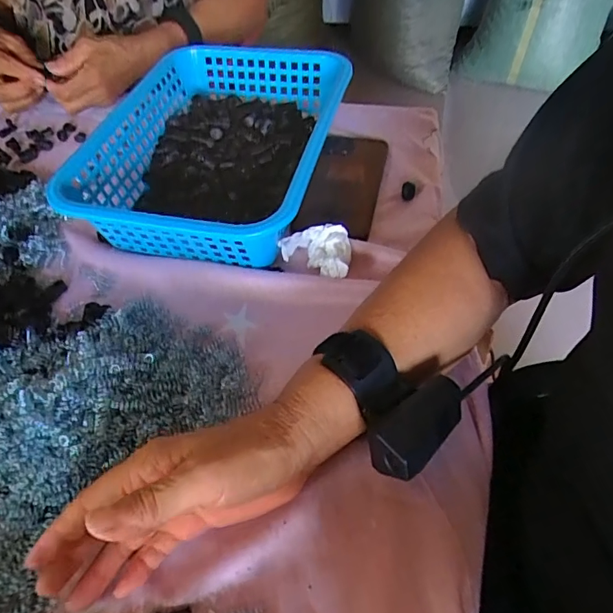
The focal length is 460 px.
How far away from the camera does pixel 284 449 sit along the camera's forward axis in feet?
0.82

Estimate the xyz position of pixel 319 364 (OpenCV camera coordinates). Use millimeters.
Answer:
(8, 37, 297)

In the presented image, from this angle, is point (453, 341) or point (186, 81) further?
point (186, 81)

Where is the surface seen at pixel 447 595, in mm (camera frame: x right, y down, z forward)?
(79, 161, 259)

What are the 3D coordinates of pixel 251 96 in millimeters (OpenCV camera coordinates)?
(-68, -258, 570)

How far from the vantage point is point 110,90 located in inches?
23.59

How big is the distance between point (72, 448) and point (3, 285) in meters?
0.19

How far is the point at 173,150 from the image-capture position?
489 millimetres

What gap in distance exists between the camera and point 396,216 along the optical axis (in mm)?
473

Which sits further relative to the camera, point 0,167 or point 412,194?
point 0,167

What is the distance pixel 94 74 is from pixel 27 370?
415 mm

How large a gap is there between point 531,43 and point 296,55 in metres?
1.13

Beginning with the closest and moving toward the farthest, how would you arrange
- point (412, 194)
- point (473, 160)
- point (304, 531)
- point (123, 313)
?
1. point (304, 531)
2. point (123, 313)
3. point (412, 194)
4. point (473, 160)

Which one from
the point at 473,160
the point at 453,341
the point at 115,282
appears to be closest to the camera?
the point at 453,341

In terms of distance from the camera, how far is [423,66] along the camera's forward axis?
5.084 ft

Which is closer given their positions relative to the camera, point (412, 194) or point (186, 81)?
point (412, 194)

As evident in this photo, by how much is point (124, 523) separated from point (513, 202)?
295mm

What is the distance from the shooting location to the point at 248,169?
0.48m

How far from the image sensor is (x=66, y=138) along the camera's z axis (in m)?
0.59

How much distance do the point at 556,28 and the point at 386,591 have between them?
5.061ft

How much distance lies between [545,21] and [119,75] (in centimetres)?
122.8

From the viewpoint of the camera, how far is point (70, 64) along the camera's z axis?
1.926 ft

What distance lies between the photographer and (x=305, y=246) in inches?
17.01
